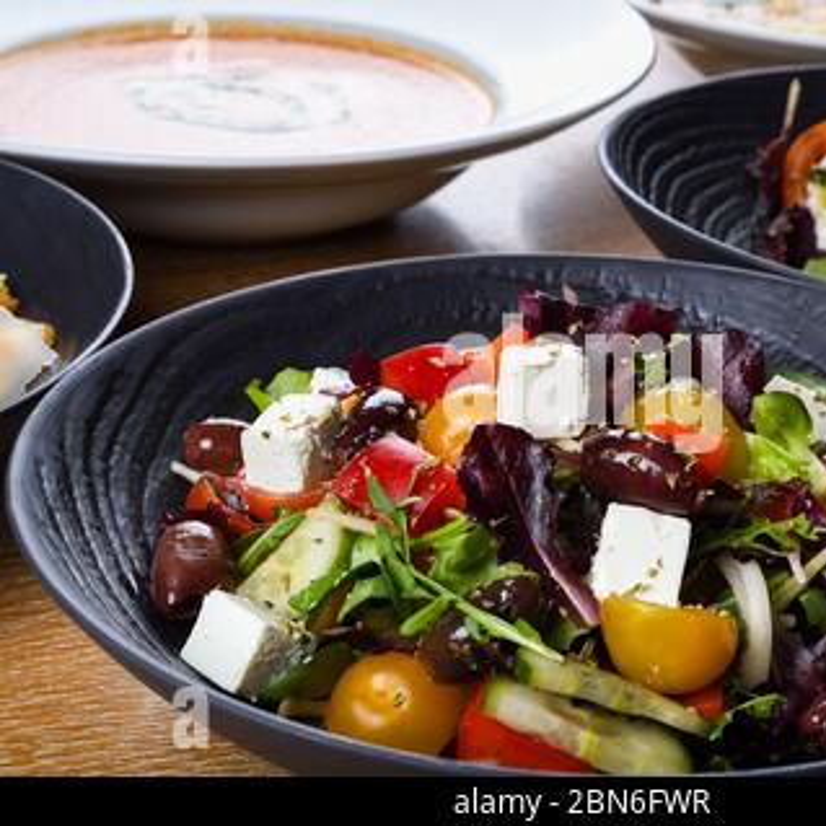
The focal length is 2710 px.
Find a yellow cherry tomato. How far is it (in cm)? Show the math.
Pixel: (394, 705)
Edge pixels: (332, 695), (459, 715)
Apparent size = sqrt((459 - 332)**2 + (715 - 695)**2) = 129 px
Actual size ~ 2.7 cm
Depth = focal length * actual size / apparent size = 2710 * 2.7 / 129 = 56.7 cm
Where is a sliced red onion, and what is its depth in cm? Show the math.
Pixel: (752, 617)
Edge pixels: (741, 563), (759, 682)
Apparent size = sqrt((759 - 741)**2 + (682 - 563)**2) = 120 px
Actual size ~ 2.6 cm
Depth = focal length * actual size / apparent size = 2710 * 2.6 / 120 = 58.7 cm
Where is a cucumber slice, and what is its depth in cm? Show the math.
Pixel: (586, 731)
Edge pixels: (482, 695), (690, 767)
Apparent size = sqrt((690 - 482)**2 + (767 - 695)**2) = 220 px
Actual size ~ 4.6 cm
Depth = focal length * actual size / apparent size = 2710 * 4.6 / 220 = 56.7 cm
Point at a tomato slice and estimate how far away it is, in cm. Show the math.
Pixel: (508, 744)
Edge pixels: (459, 726), (583, 772)
Apparent size = sqrt((583 - 459)**2 + (772 - 726)**2) = 132 px
Actual size ~ 2.8 cm
Depth = focal length * actual size / apparent size = 2710 * 2.8 / 132 = 57.5 cm
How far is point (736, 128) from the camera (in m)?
0.960
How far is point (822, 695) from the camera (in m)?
0.580
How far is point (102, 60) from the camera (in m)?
0.987
